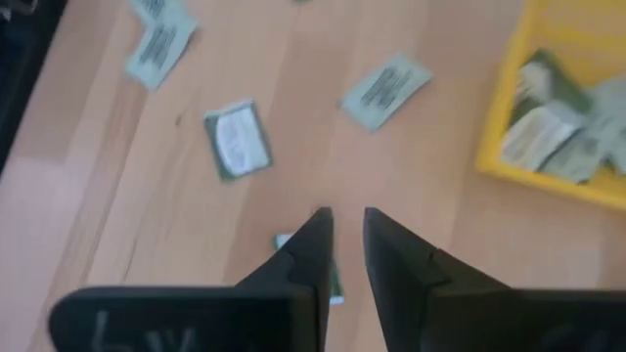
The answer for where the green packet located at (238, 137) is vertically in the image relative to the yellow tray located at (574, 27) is down.
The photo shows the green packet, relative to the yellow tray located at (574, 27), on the left.
